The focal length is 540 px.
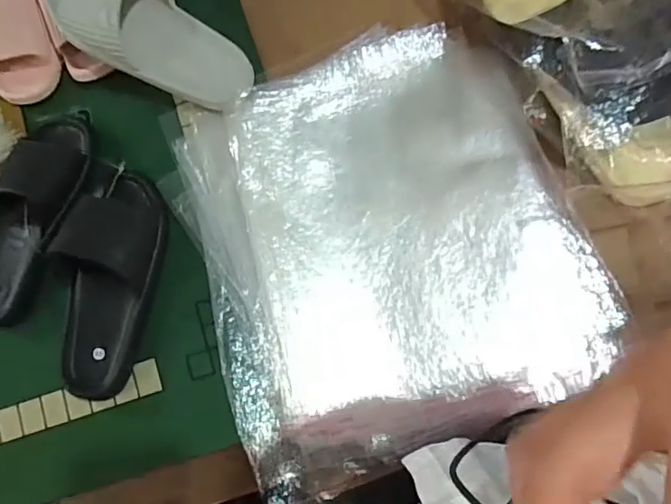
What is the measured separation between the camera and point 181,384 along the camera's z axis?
0.607m

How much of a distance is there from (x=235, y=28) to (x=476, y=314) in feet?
1.499

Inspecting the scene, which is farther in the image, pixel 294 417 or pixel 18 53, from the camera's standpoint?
pixel 18 53

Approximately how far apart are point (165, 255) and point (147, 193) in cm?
7.7

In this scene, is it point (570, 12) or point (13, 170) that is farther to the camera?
point (13, 170)

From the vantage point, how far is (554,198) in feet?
1.905

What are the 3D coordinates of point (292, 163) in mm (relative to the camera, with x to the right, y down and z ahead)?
(-49, -97, 615)

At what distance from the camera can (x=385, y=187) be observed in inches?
24.02

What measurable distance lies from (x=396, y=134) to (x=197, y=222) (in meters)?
0.251

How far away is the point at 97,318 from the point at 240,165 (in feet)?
0.794

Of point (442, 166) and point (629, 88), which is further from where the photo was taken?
point (442, 166)

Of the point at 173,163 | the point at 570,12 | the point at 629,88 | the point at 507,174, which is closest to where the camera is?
the point at 629,88

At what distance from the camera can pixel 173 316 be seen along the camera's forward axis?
62.1cm

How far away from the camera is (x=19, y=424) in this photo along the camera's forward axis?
0.618m

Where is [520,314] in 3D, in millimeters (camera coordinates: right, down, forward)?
(193, 67, 563)

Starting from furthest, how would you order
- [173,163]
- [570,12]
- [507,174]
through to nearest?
1. [173,163]
2. [507,174]
3. [570,12]

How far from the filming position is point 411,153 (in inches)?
24.13

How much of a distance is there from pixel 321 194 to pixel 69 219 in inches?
11.43

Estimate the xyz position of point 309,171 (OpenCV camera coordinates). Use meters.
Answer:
(-0.030, -0.089, 0.615)

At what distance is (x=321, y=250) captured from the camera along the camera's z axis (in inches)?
23.41

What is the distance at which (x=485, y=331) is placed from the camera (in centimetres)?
56.2

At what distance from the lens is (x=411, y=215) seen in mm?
600

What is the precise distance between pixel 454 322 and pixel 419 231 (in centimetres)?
10.6
